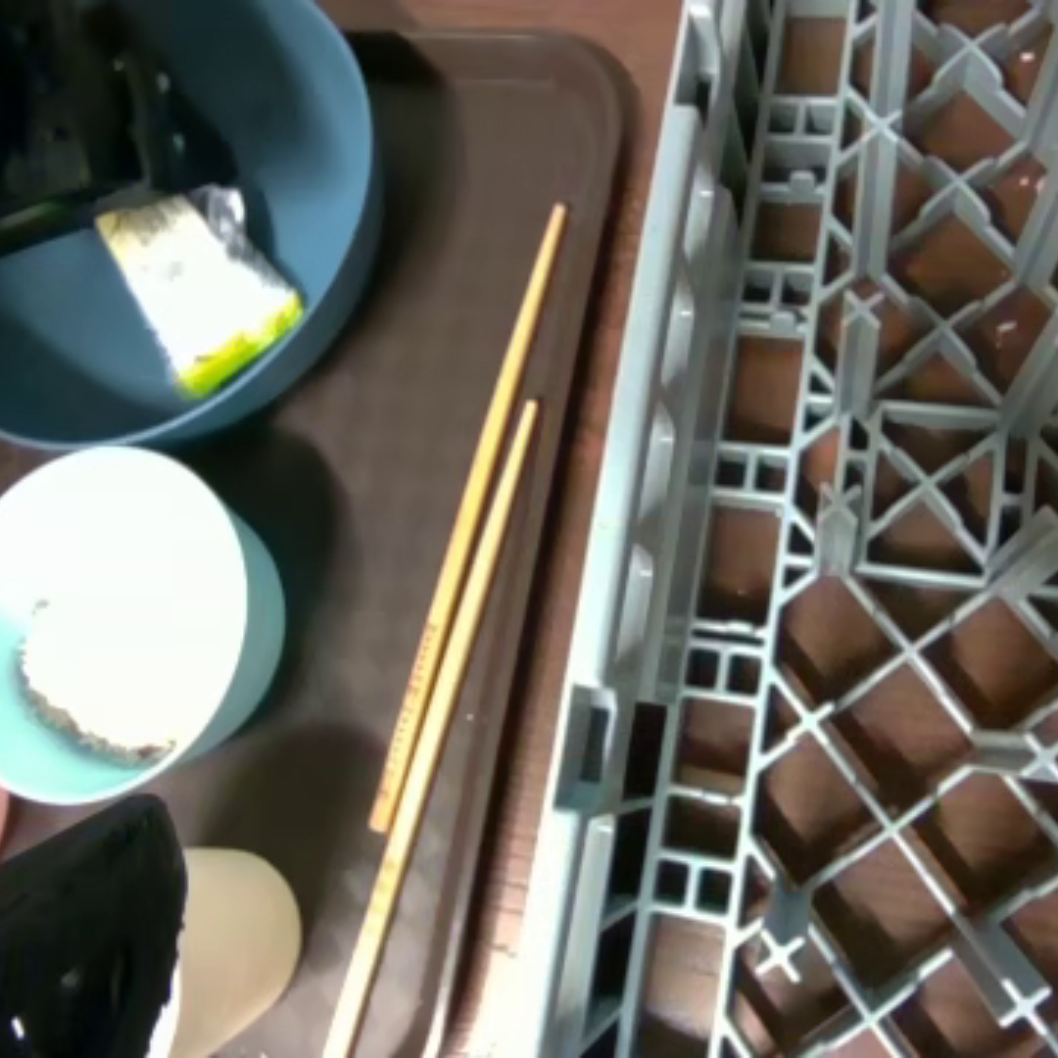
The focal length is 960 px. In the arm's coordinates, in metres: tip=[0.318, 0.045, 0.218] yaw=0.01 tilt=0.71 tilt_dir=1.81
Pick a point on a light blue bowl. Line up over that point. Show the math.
Light blue bowl: at (110, 524)
Going straight down, the gripper lands at: (768, 806)
Error right in the picture ≈ -0.243 m
Error up in the picture ≈ 0.098 m
Picture right, in the arm's axes = (cos(yaw), sin(yaw)) = (cos(0.01), sin(0.01)) = (1.000, 0.010)
Picture up, in the arm's axes = (-sin(yaw), cos(yaw)) = (-0.010, 1.000)
Move = error right × picture right + error up × picture up = -0.243 × (1.000, 0.010) + 0.098 × (-0.010, 1.000) = (-0.244, 0.096) m
New position = tip + move = (0.318, 0.045) + (-0.244, 0.096) = (0.074, 0.141) m
Length of the move = √((-0.244)² + 0.096²) = 0.262 m
Lined up to begin with (within 0.02 m)? 0.262 ≥ 0.02, so no
